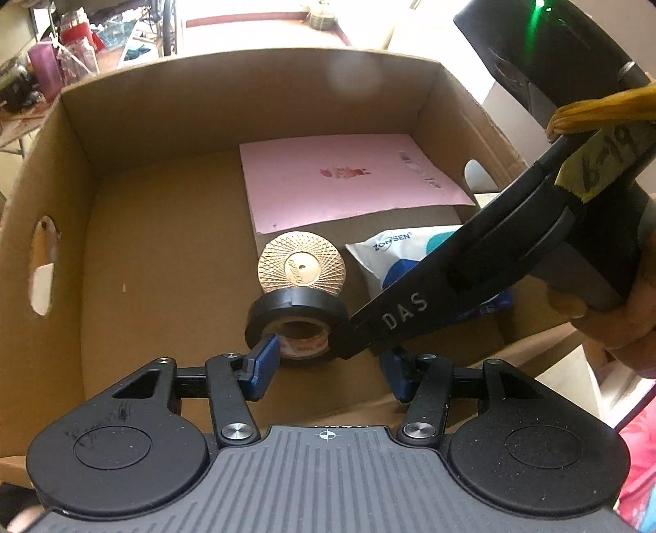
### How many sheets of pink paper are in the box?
One

### Compare the depth of the black tape roll seen at column 295, row 306 and the cardboard box seen at column 245, row 85; which is closer to the camera?
the black tape roll

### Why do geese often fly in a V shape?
Flying in a V lets each goose save energy by using the lift from the bird ahead.

### For this image, determine the depth of the gold lid seen at column 301, row 264. In centimetres, please.
Roughly 19.4 cm from the viewpoint.

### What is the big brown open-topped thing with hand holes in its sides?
A cardboard box

### What is the distance between the black tape roll seen at column 295, row 306 and pixel column 223, row 83, measured point to point in centimetres?
Somewhere around 19.0 cm.

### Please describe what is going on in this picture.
A dark gripper with two jaws is held over an open cardboard box, with a hand holding another black device marked DAS on the right. Inside the box are a pink sheet of paper, a round gold object, a black ring-shaped roll and a white and blue packet. A cluttered room can be seen behind the box.

### So how far is pixel column 340, row 85 from the gold lid seen at column 301, row 264 in centimetres?
16.7 cm

